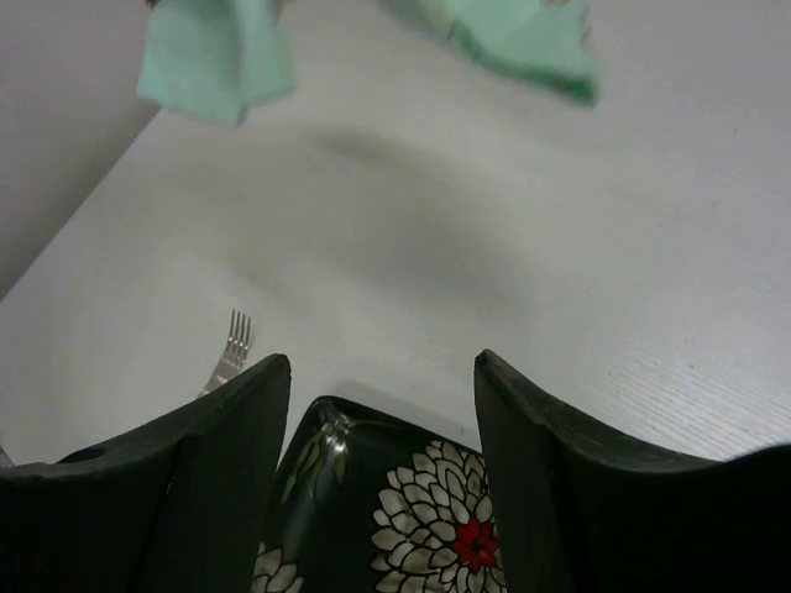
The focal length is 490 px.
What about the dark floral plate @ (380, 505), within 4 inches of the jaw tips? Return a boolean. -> false
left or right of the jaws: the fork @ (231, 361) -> Hmm, left.
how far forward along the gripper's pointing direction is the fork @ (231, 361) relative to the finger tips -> Looks like 5.8 inches.
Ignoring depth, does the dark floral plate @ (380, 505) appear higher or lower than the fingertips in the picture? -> In the picture, the dark floral plate @ (380, 505) appears lower than the fingertips.
